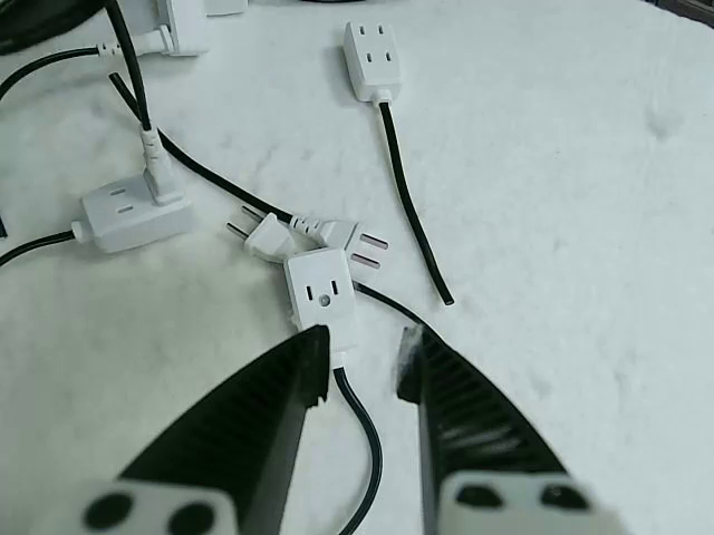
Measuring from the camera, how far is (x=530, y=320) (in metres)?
0.27

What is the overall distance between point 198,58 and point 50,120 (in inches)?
3.55

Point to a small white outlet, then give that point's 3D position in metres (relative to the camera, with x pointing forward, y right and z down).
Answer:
(321, 288), at (0.237, -0.021, 0.009)

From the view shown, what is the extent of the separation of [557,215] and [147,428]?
0.25m

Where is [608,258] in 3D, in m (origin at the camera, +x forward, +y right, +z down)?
(0.294, 0.140, -0.006)

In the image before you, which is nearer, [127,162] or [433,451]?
[433,451]

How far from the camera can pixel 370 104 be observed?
31.3cm

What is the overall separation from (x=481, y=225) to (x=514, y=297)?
4.5 centimetres

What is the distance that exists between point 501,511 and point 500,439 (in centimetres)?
1.9

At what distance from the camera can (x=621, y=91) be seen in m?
0.34

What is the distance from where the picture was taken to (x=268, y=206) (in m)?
0.27

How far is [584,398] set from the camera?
260 millimetres

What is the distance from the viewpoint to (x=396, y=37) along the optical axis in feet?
1.10

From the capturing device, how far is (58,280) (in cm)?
24.7

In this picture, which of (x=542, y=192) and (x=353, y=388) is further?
(x=542, y=192)

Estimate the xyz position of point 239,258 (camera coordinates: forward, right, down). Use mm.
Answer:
(263, -67, -5)

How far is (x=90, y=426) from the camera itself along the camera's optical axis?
22.5 cm

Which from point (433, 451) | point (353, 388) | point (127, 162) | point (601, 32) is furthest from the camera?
point (601, 32)
